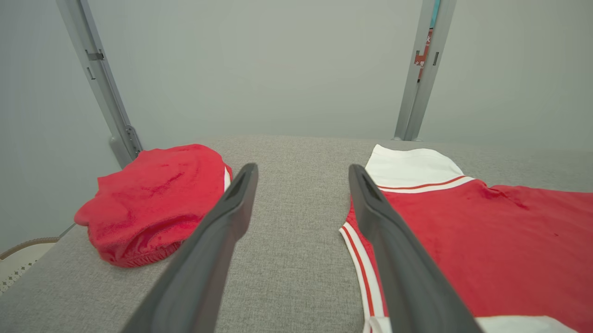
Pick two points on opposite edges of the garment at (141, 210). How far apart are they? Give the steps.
Actual size ~ 16.7 cm
Endpoints: (93, 245), (219, 155)
Apparent size = sqrt((219 - 93)**2 + (245 - 155)**2) = 155 px
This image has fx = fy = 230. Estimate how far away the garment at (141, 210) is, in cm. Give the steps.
Depth = focal length * actual size / apparent size = 230 * 16.7 / 155 = 24.8 cm
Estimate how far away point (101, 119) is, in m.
0.685
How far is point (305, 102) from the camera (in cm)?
72.3
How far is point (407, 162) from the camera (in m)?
0.344
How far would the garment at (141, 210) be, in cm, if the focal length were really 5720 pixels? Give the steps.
Depth = focal length * actual size / apparent size = 5720 * 16.7 / 155 = 616.3 cm
